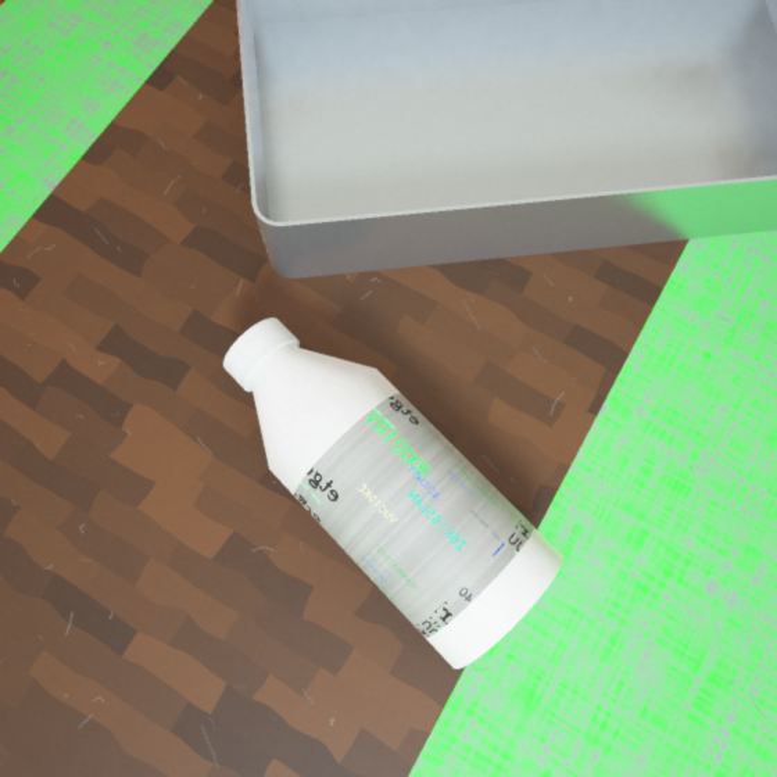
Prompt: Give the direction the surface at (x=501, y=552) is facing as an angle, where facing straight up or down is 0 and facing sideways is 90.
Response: 19 deg

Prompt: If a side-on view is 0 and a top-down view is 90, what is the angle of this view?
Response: 74 deg

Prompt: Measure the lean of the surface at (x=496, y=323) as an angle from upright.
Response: 90 deg

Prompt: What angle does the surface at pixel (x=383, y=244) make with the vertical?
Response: 0 deg

